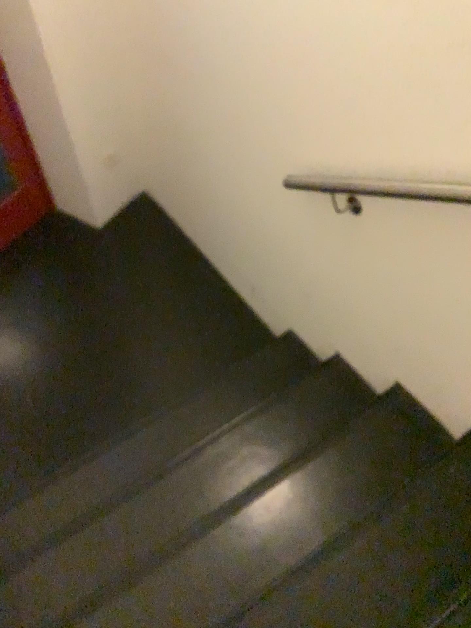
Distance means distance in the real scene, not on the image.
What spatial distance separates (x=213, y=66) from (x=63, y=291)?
4.59 feet

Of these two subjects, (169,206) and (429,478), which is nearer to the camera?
(429,478)

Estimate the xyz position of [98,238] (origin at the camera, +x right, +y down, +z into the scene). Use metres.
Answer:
(-0.75, -0.38, 2.91)

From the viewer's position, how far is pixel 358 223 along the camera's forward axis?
60.9 inches

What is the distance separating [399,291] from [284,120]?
618 mm

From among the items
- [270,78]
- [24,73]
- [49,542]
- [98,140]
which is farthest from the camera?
[98,140]

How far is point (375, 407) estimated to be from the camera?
69.1 inches

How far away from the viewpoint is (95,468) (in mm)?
1975

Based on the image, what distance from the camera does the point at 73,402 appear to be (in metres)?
2.32

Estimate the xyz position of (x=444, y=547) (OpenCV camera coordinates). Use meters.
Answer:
(0.52, 0.60, 1.32)

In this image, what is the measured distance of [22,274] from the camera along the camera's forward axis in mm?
2764

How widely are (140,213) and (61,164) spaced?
0.50 meters

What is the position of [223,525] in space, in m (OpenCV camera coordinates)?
(-0.03, 0.62, 1.52)

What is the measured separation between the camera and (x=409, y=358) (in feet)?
5.46

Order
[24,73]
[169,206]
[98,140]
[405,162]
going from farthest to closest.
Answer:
1. [169,206]
2. [98,140]
3. [24,73]
4. [405,162]

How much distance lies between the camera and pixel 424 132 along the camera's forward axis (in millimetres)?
1178

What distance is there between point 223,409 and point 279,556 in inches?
27.2

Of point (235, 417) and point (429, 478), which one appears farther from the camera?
point (235, 417)

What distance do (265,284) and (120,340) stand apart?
0.74 metres

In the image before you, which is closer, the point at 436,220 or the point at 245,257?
the point at 436,220

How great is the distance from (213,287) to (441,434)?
4.64 ft

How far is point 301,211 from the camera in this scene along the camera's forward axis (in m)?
1.78

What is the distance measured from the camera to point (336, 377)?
6.55ft
